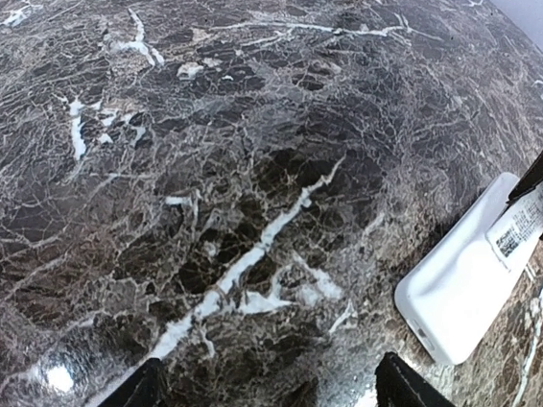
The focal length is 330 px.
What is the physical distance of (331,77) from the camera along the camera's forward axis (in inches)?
7.72

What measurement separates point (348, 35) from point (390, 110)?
0.08 m

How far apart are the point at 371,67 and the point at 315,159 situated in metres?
0.10

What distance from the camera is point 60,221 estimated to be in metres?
0.12

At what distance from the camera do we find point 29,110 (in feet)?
0.45

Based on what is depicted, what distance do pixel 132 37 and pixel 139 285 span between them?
152mm

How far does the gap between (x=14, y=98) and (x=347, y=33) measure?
0.23 m

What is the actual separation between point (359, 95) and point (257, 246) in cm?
12.0

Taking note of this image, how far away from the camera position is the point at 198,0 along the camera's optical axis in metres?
0.21

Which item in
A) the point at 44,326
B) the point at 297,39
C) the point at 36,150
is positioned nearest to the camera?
the point at 44,326

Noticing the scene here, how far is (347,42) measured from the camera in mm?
221

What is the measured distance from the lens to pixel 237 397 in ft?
0.35

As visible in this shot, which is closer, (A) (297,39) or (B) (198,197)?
(B) (198,197)

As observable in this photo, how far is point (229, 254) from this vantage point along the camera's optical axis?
132 millimetres

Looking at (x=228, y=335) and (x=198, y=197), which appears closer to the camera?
(x=228, y=335)

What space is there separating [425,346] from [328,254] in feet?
0.20

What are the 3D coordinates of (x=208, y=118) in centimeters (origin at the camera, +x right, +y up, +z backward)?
(-3.1, 4.3, -16.0)

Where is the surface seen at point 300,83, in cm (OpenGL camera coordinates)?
(1.8, 7.1, -18.6)

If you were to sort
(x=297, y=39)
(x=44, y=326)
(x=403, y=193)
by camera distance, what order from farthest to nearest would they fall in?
(x=297, y=39) → (x=403, y=193) → (x=44, y=326)

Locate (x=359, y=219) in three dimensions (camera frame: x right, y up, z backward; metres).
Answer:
(0.042, -0.008, -0.153)

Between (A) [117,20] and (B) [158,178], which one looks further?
(A) [117,20]

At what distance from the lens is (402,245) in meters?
0.15

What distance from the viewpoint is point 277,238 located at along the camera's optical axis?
5.50 inches
